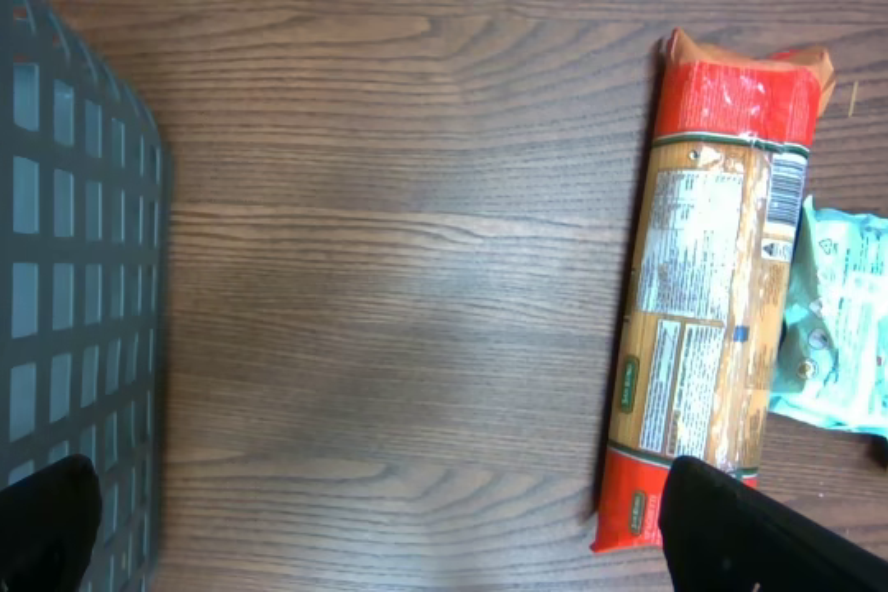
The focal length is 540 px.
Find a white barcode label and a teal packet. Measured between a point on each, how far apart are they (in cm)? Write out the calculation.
White barcode label: pixel (790, 163), depth ≈ 28.8 cm
Teal packet: pixel (834, 377), depth ≈ 29.1 cm
Difference across the image ≈ 12.0 cm
Depth difference = 29.1 - 28.8 = 0.3 cm
Total distance = √(difference across the image² + depth difference²) = √(12.0² + 0.3²) = 12.0 cm
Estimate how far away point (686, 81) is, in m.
0.294
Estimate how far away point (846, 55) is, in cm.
31.4
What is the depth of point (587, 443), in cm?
33.5
